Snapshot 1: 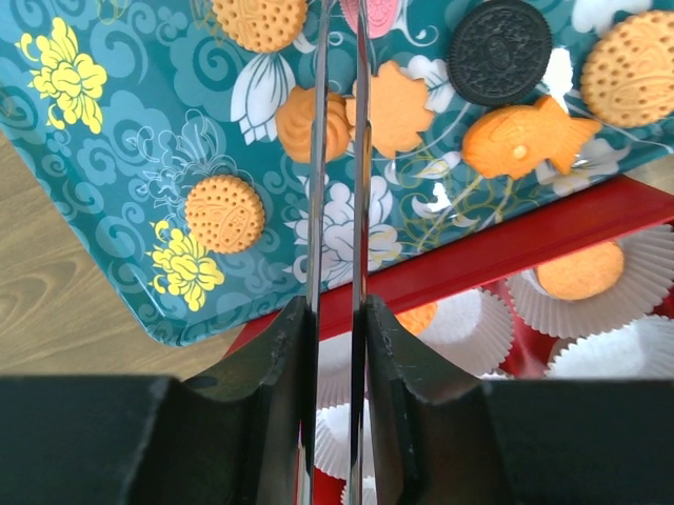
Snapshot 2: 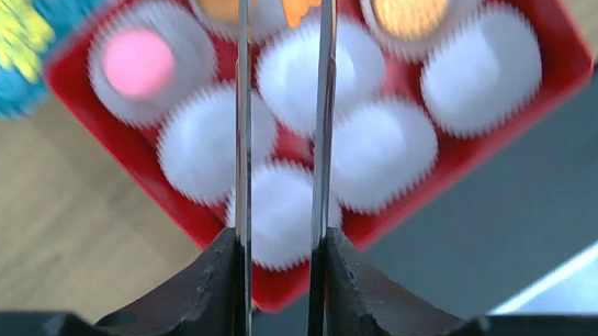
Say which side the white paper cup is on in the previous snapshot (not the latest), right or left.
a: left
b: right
b
